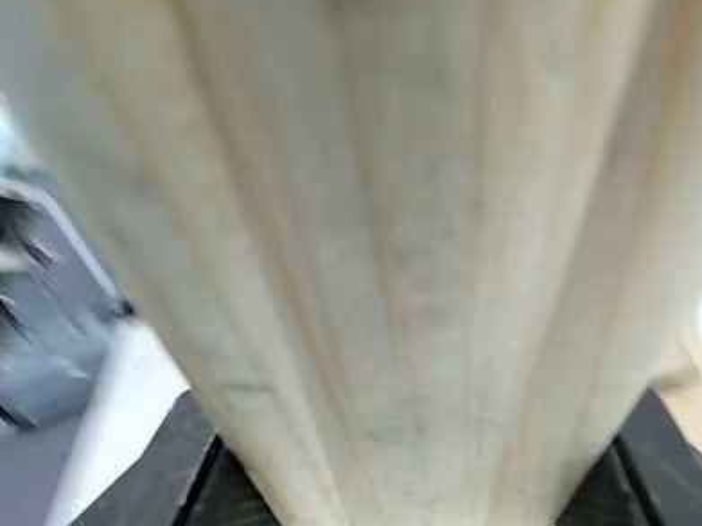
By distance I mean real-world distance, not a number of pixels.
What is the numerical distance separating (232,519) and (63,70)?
49 millimetres

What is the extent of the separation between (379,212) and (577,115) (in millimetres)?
16

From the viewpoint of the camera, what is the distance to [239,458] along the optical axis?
0.065 meters

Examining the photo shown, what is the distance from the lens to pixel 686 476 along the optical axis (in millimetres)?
53

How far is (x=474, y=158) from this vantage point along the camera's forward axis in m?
0.040

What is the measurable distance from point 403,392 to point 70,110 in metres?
0.035

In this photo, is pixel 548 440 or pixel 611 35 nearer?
pixel 611 35

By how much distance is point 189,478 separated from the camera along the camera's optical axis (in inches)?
2.40

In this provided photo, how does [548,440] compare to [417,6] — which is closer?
[417,6]

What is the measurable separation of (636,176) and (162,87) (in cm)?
3.5

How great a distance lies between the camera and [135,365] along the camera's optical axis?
1.759ft

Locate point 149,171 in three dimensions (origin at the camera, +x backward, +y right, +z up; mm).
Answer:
(-44, -15, 7)

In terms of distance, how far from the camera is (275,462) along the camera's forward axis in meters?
0.064

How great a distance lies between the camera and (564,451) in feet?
0.190

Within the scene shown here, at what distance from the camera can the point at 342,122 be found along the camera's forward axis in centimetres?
4.0

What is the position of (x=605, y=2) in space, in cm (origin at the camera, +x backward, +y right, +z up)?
(-3.4, 1.6, 1.6)

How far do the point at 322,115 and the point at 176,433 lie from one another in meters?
0.045

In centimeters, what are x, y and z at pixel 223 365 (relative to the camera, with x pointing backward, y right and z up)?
(-5.5, -1.2, -1.0)

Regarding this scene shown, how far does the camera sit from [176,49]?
3.9 cm
